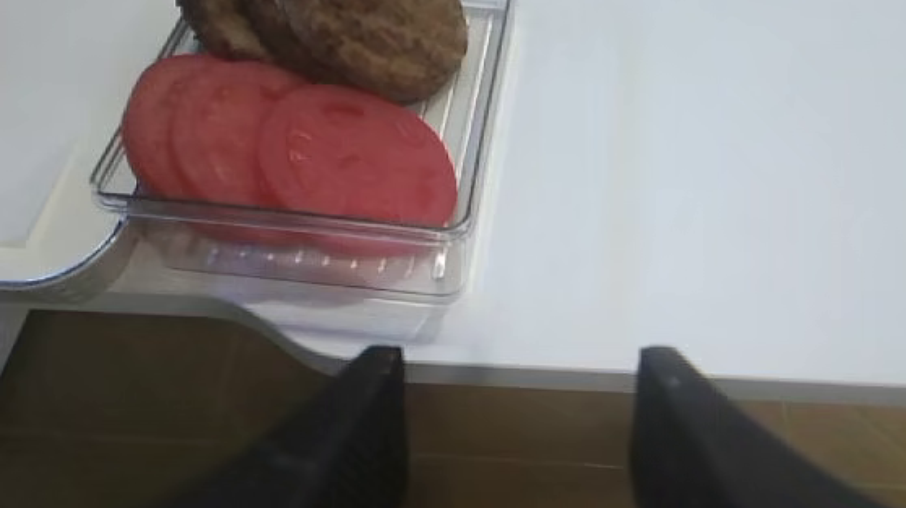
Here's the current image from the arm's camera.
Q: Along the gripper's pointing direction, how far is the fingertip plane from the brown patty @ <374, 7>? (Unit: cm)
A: approximately 25.6 cm
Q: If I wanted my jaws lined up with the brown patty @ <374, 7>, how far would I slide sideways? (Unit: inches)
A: 2.5 in to the left
